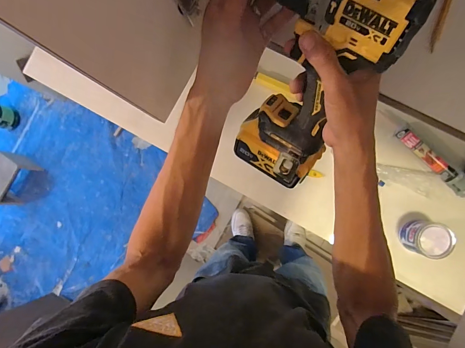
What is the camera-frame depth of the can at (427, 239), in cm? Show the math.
Opposite edges: (399, 228), (453, 248)
Actual size across the line of sight ≈ 17.6 cm
Size in the image = √((453 − 399)² + (248 − 228)²) = 58 px
Focal length ≈ 280 px
Depth = focal length × actual size / size in the image = 280 × 17.6 / 58 = 85.0 cm
